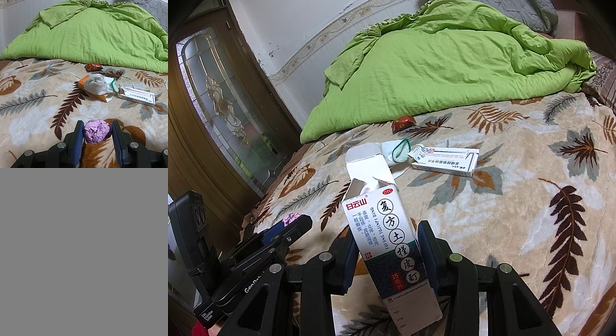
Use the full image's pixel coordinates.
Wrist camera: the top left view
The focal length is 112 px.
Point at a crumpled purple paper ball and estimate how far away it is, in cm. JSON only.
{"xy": [97, 133], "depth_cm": 10.3}
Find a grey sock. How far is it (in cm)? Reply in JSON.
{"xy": [97, 84], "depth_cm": 25.5}
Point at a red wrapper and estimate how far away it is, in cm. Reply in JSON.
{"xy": [93, 67], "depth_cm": 44.8}
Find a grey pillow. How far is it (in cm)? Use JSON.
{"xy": [162, 15], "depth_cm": 64.3}
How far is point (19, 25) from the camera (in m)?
0.667
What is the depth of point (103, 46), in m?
0.529
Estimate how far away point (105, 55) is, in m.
0.509
